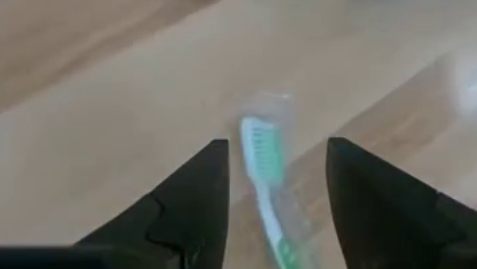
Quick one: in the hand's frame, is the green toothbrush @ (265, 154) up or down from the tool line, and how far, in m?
Go 0.048 m down.
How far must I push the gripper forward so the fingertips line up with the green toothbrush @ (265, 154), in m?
Around 0.084 m forward.
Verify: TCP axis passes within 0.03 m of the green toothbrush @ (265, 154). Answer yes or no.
no
